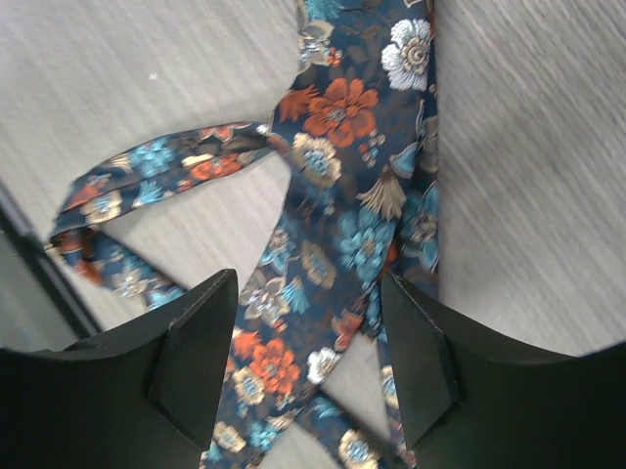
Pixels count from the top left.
Which has the lower depth value, the surface at 464,192 or the surface at 424,54? The surface at 424,54.
How far does the surface at 355,207 sit from the surface at 590,148, in m? Approx. 0.09 m.
Give the depth of the surface at 442,239 relative to the camera. Answer in m. Approx. 0.18 m.
camera to the surface at 355,207 distance pls
Answer in m. Approx. 0.16 m.
Is the surface at 304,37 more than 0.07 m from where the picture was taken? (Y/N) Y.
What distance separates the surface at 590,148 from the camera, in m? Approx. 0.15 m.
